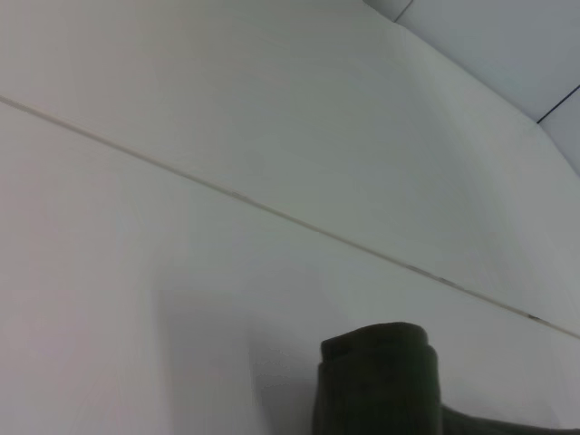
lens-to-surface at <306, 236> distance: 32.7 cm
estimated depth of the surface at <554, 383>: 39.8 cm
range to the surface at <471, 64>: 94.4 cm
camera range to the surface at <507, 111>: 94.2 cm
